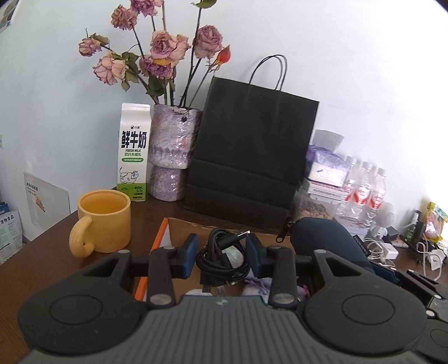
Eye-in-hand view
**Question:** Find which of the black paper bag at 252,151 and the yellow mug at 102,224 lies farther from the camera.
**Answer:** The black paper bag

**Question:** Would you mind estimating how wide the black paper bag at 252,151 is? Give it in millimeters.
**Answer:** Roughly 255 millimeters

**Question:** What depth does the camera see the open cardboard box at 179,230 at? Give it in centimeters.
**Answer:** Roughly 32.7 centimeters

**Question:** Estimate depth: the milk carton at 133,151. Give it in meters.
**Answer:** Roughly 0.440 meters

